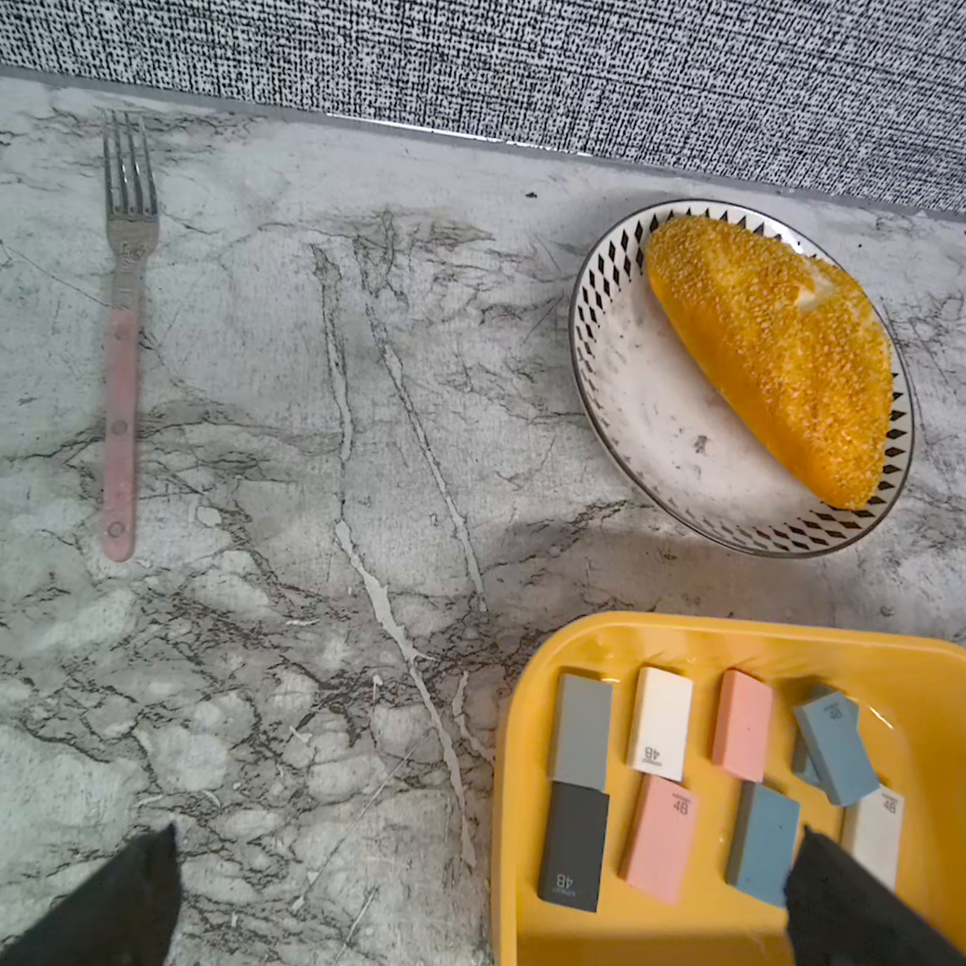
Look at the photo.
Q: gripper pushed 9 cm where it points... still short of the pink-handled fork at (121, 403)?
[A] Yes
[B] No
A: A
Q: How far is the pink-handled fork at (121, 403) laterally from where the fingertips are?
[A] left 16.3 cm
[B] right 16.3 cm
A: A
